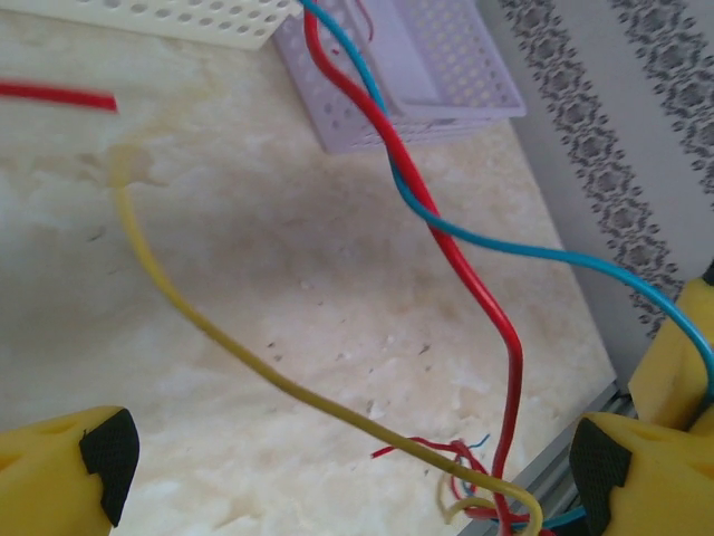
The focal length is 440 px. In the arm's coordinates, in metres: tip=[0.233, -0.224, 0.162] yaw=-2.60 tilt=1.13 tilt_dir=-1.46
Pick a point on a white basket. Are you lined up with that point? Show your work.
White basket: at (229, 22)
Where the gripper would land if it went straight down: (126, 471)
Offset right in the image ≈ -0.012 m, after correcting for the viewing angle (in raw pixels, the point is right of the landing spot)
Offset up in the image ≈ 0.277 m
Image right, in the arm's axes = (cos(yaw), sin(yaw)) = (cos(-2.60), sin(-2.60)) = (-0.857, -0.516)
Image up, in the arm's axes = (-sin(yaw), cos(yaw)) = (0.516, -0.857)
Move = offset right * image right + offset up * image up = -0.012 * (-0.857, -0.516) + 0.277 * (0.516, -0.857) = (0.153, -0.231) m
New position = tip + move = (0.233, -0.224) + (0.153, -0.231) = (0.386, -0.455) m
Length of the move = sqrt(0.153^2 + (-0.231)^2) = 0.277 m
Lined up (within 0.02 m)? 0.277 >= 0.02, so no
